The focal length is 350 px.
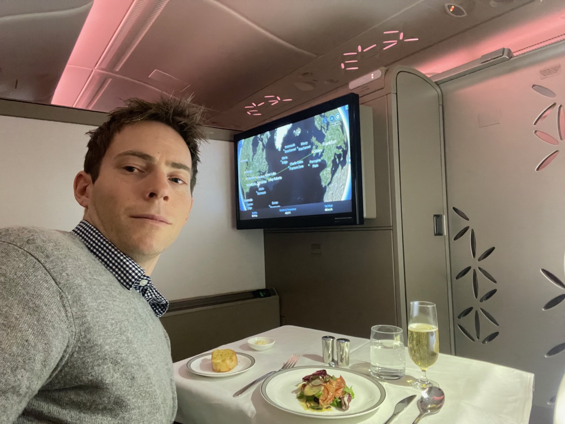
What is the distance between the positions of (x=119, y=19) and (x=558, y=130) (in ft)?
7.92

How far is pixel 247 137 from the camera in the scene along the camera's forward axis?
266cm

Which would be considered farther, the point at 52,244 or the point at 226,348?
the point at 226,348

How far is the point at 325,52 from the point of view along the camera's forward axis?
219cm

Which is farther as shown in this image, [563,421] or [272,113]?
[272,113]

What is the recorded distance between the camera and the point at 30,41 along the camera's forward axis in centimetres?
216

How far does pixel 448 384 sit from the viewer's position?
960mm

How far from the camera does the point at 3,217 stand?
6.62 ft

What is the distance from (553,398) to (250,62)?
254cm

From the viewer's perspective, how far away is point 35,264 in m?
0.59

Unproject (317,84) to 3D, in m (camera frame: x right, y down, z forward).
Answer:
(0.26, -0.94, 2.62)

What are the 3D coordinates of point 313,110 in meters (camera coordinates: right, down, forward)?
(0.19, -0.61, 2.14)

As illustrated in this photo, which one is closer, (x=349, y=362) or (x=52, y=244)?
(x=52, y=244)

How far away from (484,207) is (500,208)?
3.3 inches

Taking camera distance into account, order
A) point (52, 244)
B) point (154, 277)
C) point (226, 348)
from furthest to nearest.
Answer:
point (154, 277), point (226, 348), point (52, 244)

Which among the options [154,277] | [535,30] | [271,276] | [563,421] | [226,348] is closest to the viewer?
[563,421]

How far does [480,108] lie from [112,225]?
2087 millimetres

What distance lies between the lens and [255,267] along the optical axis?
2939 mm

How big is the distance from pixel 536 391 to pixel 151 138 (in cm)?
219

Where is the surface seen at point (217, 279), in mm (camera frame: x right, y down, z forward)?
(-507, 526, 2734)

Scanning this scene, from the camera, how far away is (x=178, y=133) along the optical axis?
43.2 inches

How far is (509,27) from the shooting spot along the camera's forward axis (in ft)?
5.98

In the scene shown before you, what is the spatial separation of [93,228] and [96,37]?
1.86 metres
